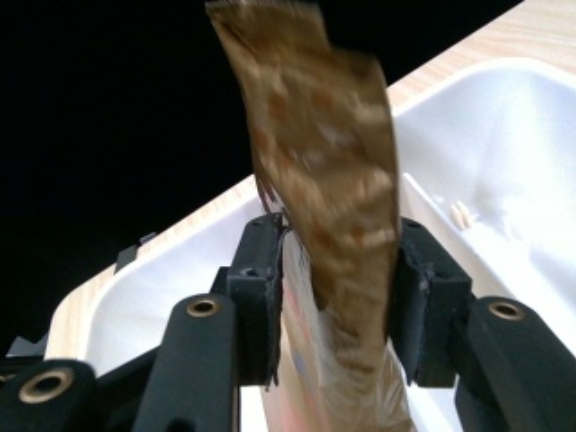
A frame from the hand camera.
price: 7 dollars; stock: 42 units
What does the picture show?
A black two-fingered gripper holds a crinkled brown and clear wrapper above white bins on a light wooden surface.
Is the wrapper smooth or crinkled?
The wrapper is crinkled.
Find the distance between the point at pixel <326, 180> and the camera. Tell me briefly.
Roughly 3.0 inches.
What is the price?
The price is 7 dollars.
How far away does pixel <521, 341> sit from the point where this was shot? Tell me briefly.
2.4 inches, roughly.
